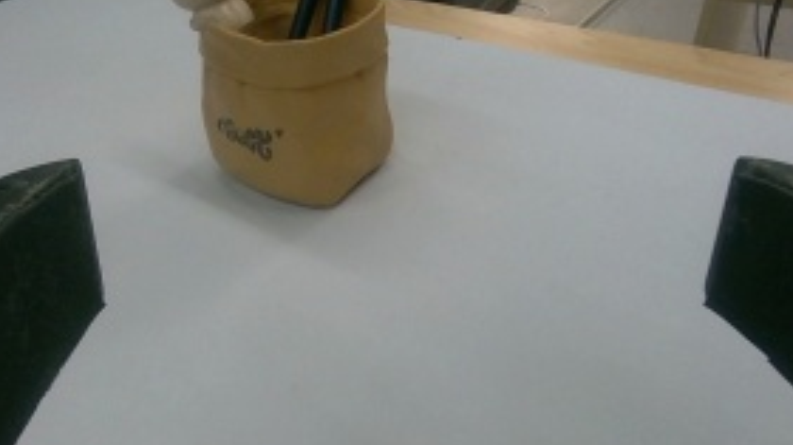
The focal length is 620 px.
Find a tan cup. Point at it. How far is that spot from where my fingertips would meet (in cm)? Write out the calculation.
Where the fingertips would meet: at (407, 231), depth ~ 11.2 cm
Tan cup: at (295, 103), depth ~ 23.5 cm
Ahead = object depth - fingertip depth = 23.5 - 11.2 = 12.3 cm
Right of the fingertips ~ -3.3 cm
Down from the fingertips ~ -4.1 cm
Total distance = sqrt(ahead**2 + right**2 + down**2) = sqrt(12.3**2 + (-3.3)**2 + (-4.1)**2) = 13.4 cm
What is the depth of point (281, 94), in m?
0.234
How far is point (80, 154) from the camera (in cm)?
32.0
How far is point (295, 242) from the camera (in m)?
0.251
